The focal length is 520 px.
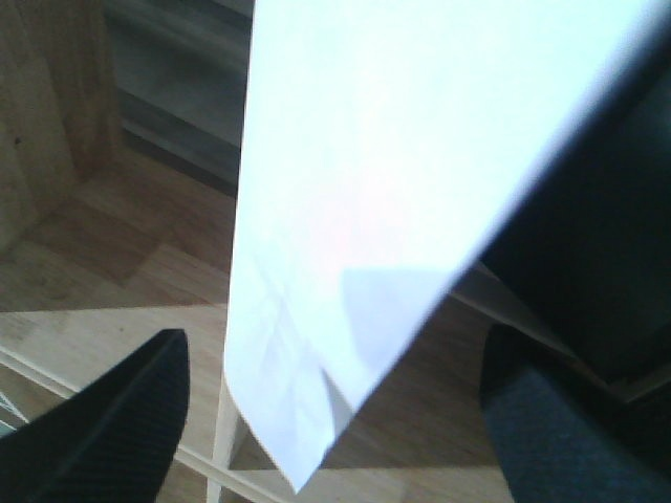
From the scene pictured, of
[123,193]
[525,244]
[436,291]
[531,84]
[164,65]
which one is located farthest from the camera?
[164,65]

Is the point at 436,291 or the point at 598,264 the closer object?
the point at 436,291

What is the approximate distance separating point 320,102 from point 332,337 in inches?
2.46

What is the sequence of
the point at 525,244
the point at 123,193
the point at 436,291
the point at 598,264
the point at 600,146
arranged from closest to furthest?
the point at 436,291 → the point at 600,146 → the point at 598,264 → the point at 525,244 → the point at 123,193

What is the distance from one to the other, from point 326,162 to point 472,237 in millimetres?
37

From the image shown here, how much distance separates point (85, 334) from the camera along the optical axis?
0.529 metres

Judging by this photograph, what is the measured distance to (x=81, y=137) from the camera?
589 millimetres

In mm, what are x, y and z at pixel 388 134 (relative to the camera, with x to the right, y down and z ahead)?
(8, -15, 81)

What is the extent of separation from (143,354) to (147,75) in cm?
68.2

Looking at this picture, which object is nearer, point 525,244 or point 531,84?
point 531,84

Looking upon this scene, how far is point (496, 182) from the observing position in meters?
0.065

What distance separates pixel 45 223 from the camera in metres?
0.587

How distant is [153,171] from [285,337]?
542mm

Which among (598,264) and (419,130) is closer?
(419,130)

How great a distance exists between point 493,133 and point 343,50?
32 mm

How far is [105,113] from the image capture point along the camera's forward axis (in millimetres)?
608

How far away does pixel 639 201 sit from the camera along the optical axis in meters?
0.422

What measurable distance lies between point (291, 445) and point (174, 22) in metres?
0.612

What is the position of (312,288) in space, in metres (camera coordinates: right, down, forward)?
(-0.005, 0.013, 0.126)

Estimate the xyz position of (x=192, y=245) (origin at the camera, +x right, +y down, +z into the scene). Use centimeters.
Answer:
(-16.8, 1.4, 61.1)

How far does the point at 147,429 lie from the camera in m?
0.094

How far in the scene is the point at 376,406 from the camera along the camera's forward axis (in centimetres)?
54.3

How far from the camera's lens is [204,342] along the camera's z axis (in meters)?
0.549
